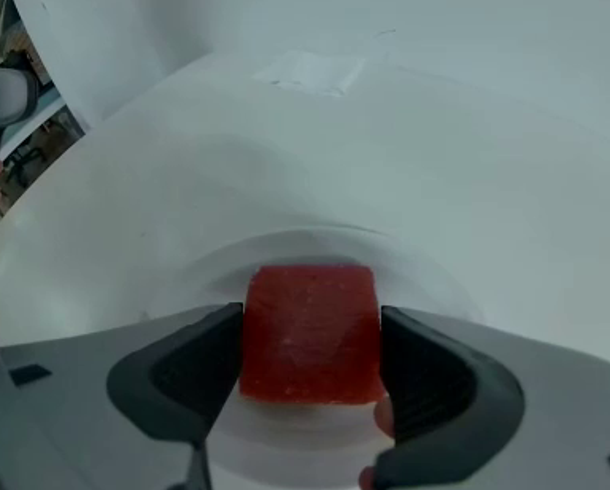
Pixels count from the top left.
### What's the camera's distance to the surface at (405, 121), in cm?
20.7 cm

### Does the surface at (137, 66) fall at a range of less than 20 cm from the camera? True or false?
false

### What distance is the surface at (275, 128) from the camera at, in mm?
224 mm

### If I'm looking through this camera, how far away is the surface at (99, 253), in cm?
17.7 cm

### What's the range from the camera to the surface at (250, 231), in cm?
17.4 cm

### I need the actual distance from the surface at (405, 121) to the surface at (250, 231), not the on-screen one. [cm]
18.4 cm

